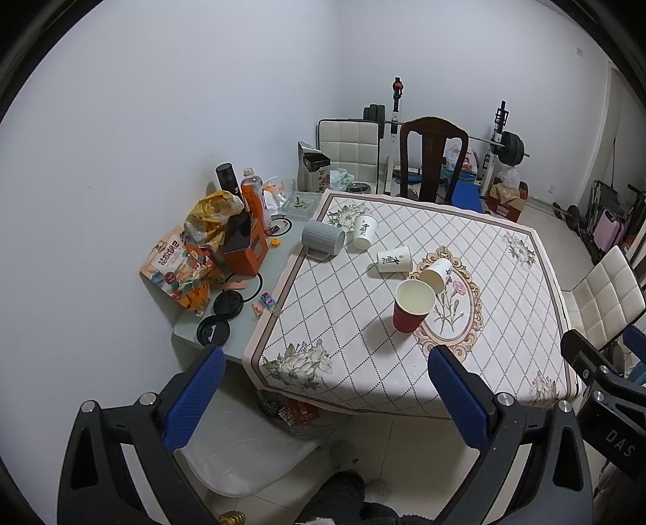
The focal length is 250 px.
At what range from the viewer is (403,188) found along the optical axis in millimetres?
1459

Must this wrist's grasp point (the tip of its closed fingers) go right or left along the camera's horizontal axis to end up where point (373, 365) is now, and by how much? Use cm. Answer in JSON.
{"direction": "right", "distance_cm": 10.8}

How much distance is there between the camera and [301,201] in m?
0.89

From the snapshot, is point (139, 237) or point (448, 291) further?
point (448, 291)

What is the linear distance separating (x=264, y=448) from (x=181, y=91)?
39.06 inches

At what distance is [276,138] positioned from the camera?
1.02 meters

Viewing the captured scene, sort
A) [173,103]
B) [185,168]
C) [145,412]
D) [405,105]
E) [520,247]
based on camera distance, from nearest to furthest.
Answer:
1. [145,412]
2. [173,103]
3. [185,168]
4. [520,247]
5. [405,105]

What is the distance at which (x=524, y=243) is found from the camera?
2.367 ft

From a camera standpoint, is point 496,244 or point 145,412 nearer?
point 145,412

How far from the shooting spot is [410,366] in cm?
50.1

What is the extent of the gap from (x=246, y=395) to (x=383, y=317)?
491 millimetres

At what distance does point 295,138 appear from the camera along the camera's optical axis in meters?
1.22

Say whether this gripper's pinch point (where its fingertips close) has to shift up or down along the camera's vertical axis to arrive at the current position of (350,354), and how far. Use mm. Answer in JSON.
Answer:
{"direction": "down", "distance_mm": 145}

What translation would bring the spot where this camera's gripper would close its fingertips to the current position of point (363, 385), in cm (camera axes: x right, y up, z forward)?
(8.2, -20.0, 35.4)

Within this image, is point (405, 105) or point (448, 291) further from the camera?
point (405, 105)

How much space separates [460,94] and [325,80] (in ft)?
4.42

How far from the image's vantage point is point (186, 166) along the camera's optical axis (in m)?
0.57

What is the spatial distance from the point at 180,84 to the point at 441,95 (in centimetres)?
231.1

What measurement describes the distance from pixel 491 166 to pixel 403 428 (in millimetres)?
2372

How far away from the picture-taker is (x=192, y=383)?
0.08m

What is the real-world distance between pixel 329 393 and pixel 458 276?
481 mm

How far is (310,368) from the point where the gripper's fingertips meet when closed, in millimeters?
424

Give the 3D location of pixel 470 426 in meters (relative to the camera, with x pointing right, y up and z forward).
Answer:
(0.053, -0.056, 0.066)

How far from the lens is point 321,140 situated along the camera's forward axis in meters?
1.50

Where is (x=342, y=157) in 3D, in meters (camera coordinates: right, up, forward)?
(0.119, 0.788, 1.547)

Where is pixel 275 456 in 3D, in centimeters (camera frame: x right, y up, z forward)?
(-13.1, -49.2, 52.6)

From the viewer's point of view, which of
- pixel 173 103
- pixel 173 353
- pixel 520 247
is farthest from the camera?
pixel 520 247
